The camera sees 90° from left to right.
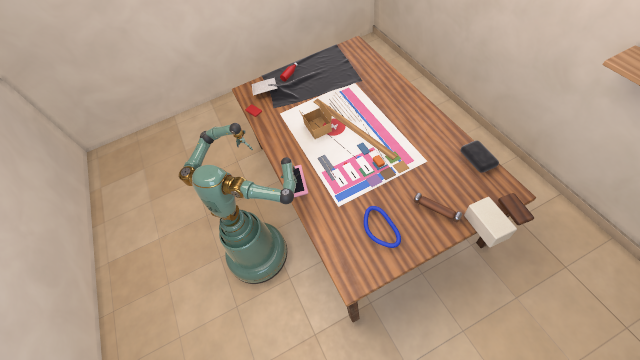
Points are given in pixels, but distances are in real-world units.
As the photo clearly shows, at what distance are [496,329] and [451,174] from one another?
3.614 ft

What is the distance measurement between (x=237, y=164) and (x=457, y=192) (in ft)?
6.943

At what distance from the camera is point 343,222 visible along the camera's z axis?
191.0 cm

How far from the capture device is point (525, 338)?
2099 mm

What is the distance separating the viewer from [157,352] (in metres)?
2.339

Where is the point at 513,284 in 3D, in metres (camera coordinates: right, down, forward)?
(1.373, 0.742, 2.289)

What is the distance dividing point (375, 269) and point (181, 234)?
6.240 feet

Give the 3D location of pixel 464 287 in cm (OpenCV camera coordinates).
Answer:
(103.9, 77.3, 231.9)

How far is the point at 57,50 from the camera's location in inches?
110.69

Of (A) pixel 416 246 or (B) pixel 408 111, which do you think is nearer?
(A) pixel 416 246

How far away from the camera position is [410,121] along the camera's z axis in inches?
89.81

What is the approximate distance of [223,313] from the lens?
95.83 inches

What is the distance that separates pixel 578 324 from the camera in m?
2.105

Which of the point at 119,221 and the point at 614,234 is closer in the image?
the point at 614,234

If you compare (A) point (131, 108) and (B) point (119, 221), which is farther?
(A) point (131, 108)

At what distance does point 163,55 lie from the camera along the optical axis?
3238 millimetres

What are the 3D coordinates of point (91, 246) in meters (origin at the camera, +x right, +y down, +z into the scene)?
(-2.042, 0.594, 2.882)

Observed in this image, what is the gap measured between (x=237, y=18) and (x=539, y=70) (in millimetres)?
2758

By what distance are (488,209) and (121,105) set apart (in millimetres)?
3567

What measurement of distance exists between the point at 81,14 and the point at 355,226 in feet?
9.459

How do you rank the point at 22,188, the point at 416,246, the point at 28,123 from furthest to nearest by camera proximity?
the point at 28,123 → the point at 22,188 → the point at 416,246

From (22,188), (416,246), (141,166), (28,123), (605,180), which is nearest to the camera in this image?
(416,246)

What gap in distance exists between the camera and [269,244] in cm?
237.6
